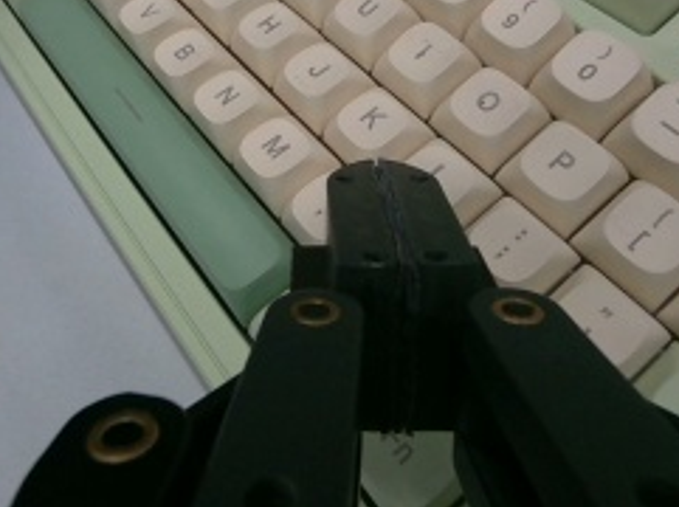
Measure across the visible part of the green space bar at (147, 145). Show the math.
Actual span ~ 1.7 cm
Endpoints: (124, 164), (184, 118)
Apparent span = sqrt((184 - 124)**2 + (164 - 118)**2) = 76 px
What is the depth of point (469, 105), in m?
0.12
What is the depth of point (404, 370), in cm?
7.3
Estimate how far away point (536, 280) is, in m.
0.10
